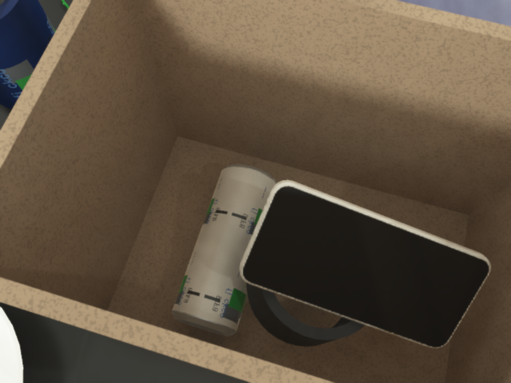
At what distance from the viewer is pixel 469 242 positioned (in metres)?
0.416

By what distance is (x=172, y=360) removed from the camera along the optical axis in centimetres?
39.3

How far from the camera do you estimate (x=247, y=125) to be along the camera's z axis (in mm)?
404

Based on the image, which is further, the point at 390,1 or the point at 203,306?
the point at 203,306

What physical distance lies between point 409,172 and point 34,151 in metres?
0.286

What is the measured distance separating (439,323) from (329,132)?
0.160 meters

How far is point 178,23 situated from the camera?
307mm

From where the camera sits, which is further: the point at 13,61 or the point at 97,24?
the point at 13,61

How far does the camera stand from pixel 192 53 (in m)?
0.332

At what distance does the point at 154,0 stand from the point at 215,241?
0.584ft

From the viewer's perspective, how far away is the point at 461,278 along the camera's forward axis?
31.2 cm

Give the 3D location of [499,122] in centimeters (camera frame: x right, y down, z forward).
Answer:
(15.4, -4.4, 30.3)

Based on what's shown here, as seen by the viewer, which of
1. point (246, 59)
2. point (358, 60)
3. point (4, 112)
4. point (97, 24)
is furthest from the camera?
point (4, 112)

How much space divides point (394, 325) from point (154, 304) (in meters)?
0.198

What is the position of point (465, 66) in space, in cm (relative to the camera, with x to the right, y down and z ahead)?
(11.7, -7.0, 26.7)

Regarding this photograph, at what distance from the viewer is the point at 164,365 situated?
1.285 feet

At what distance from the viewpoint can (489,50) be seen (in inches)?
9.91
